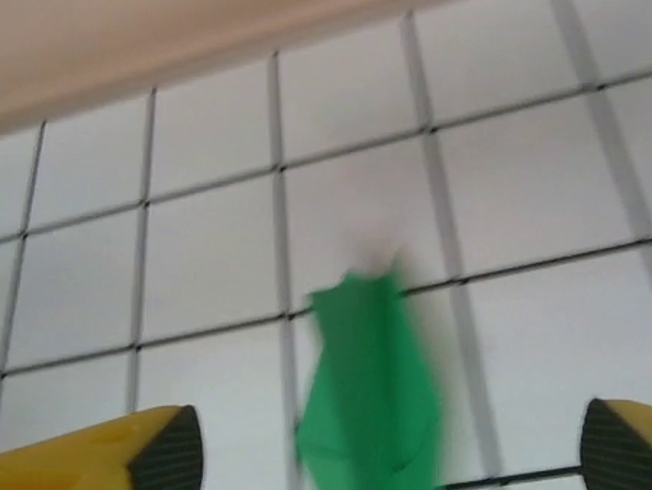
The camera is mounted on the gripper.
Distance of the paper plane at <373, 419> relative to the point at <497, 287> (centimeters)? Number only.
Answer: 9.3
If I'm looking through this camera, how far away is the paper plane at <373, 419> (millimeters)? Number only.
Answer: 281
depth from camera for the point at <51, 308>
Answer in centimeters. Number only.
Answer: 39.6
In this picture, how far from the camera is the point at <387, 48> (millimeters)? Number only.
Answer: 382
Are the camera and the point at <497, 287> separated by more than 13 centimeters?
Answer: yes
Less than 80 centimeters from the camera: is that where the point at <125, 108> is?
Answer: yes
